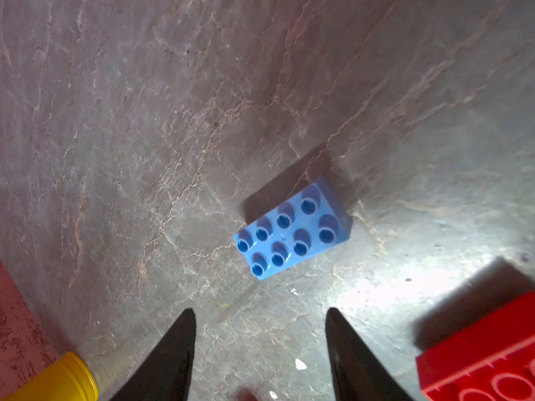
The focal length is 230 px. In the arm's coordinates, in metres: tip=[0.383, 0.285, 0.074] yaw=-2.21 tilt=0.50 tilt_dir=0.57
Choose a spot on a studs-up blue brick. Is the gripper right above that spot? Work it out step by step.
Studs-up blue brick: at (299, 229)
Where the gripper would land: (295, 269)
Error right in the picture ≈ 0.001 m
Error up in the picture ≈ 0.023 m
Picture right, in the arm's axes = (cos(yaw), sin(yaw)) = (cos(-2.21), sin(-2.21)) = (-0.597, -0.803)
Picture up, in the arm's axes = (-sin(yaw), cos(yaw)) = (0.803, -0.597)
Move = error right · picture right + error up · picture up = 0.001 · (-0.597, -0.803) + 0.023 · (0.803, -0.597) = (0.018, -0.015) m
Goal = tip + move = (0.383, 0.285) + (0.018, -0.015) = (0.401, 0.270) m
Distance to move = √(0.018² + (-0.015)²) = 0.023 m
Lined up (within 0.02 m)? 0.023 ≥ 0.02, so no
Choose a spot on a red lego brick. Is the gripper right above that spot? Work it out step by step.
Red lego brick: at (518, 356)
Where the gripper would land: (295, 269)
Error right in the picture ≈ 0.097 m
Error up in the picture ≈ -0.014 m
Picture right, in the arm's axes = (cos(yaw), sin(yaw)) = (cos(-2.21), sin(-2.21)) = (-0.597, -0.803)
Picture up, in the arm's axes = (-sin(yaw), cos(yaw)) = (0.803, -0.597)
Move = error right · picture right + error up · picture up = 0.097 · (-0.597, -0.803) + (-0.014) · (0.803, -0.597) = (-0.069, -0.070) m
Goal = tip + move = (0.383, 0.285) + (-0.069, -0.070) = (0.314, 0.215) m
Distance to move = √((-0.069)² + (-0.070)²) = 0.098 m
Lined up (within 0.02 m)? 0.098 ≥ 0.02, so no
